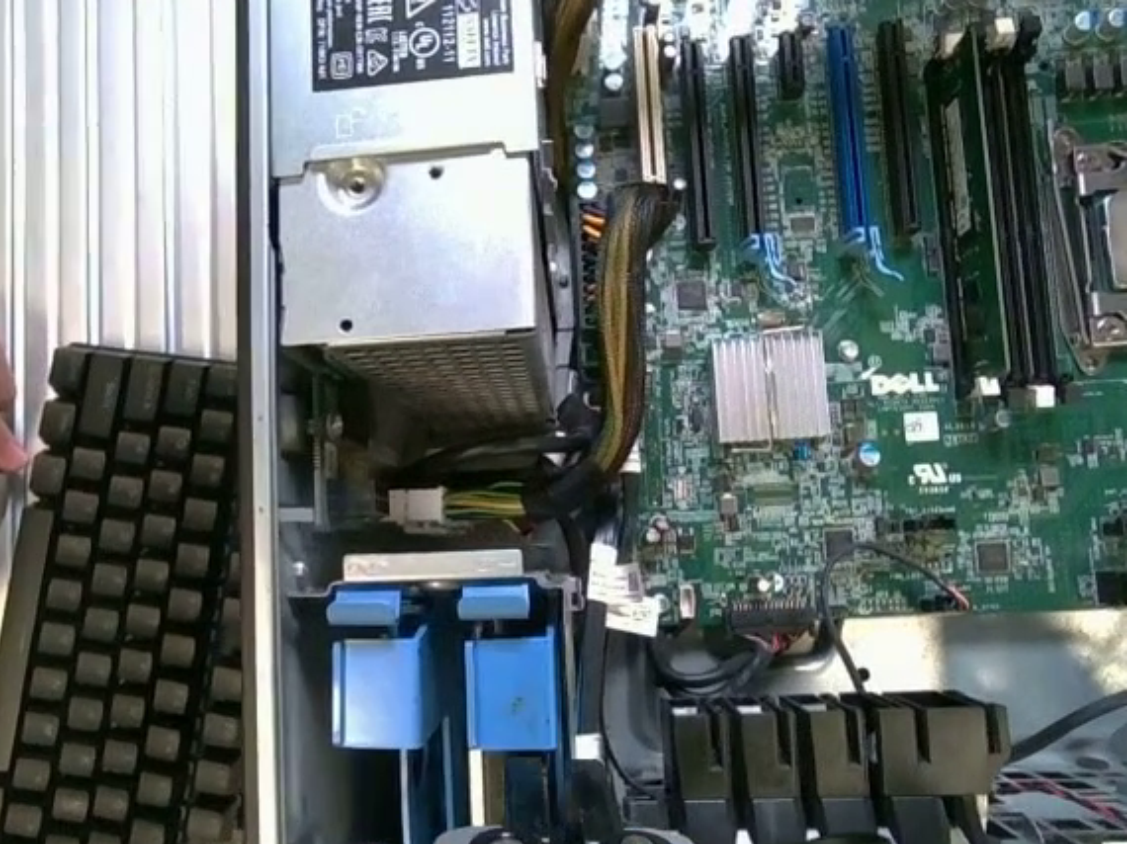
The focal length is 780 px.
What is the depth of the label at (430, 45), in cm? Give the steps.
Real span ≈ 5.1 cm
Opposite edges: (313, 45), (513, 45)
Span in the image = 513 − 313 = 200 px
Depth = focal length × real span ÷ span in the image = 780 × 5.1 ÷ 200 = 19.9 cm
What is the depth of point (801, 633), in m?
0.313
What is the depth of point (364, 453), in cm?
23.5
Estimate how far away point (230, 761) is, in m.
0.325
